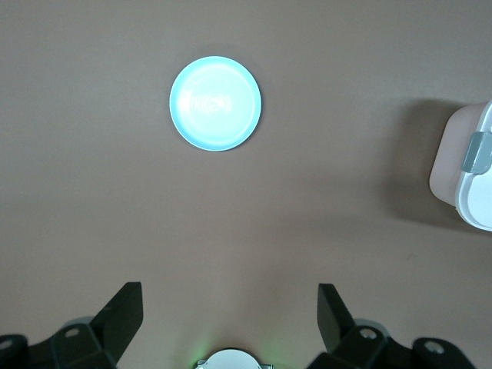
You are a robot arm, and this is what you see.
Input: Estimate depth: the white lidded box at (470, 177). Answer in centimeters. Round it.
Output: 48
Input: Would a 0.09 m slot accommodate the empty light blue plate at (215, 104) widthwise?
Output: No.
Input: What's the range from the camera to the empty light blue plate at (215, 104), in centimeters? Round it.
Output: 60
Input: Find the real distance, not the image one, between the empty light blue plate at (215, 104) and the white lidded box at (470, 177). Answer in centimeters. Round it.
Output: 47
